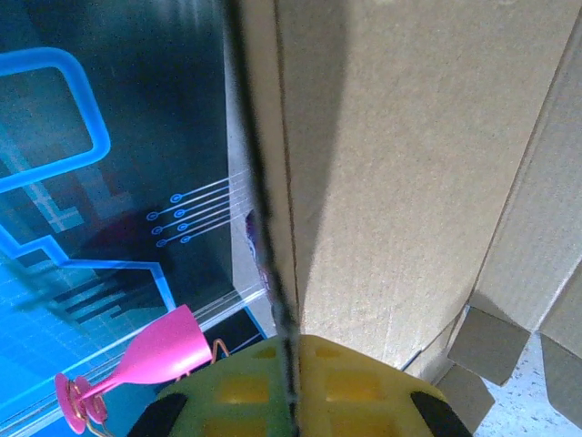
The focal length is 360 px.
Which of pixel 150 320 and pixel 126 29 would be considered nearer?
pixel 126 29

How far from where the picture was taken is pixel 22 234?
0.41 metres

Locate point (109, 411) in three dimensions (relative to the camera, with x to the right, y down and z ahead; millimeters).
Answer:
(-380, 395, 733)

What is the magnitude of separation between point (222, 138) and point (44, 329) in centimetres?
41.7

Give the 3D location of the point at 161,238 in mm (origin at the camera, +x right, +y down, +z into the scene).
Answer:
(-208, 27, 565)

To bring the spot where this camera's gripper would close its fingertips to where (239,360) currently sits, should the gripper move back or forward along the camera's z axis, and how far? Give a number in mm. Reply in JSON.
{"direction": "back", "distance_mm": 17}

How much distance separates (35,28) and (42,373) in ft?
2.05

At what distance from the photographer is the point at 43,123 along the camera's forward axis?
334mm

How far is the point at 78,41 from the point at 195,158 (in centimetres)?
19.9

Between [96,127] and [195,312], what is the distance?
1.845ft

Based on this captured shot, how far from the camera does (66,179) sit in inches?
15.44

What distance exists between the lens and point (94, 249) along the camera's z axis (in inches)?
19.54

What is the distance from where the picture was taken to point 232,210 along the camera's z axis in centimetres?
60.8

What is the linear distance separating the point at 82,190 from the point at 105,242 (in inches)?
4.32

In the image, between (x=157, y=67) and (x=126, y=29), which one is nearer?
(x=126, y=29)

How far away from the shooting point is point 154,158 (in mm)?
441

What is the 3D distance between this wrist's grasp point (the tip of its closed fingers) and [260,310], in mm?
683

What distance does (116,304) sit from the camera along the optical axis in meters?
0.63

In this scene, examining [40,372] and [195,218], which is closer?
[195,218]

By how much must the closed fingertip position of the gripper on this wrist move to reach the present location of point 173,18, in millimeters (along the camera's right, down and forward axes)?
(-113, -226, 239)

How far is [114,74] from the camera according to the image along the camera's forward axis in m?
0.34

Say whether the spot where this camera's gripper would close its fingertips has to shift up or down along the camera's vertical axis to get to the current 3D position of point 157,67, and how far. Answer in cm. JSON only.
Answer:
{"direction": "up", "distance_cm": 19.1}

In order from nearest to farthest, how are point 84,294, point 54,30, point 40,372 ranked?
point 54,30, point 84,294, point 40,372

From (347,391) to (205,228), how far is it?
568 millimetres

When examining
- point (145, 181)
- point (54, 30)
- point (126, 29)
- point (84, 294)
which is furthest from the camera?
point (84, 294)

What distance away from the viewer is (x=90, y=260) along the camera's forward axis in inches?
20.00

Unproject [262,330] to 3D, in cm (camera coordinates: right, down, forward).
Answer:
(-7.2, 26.2, 85.7)
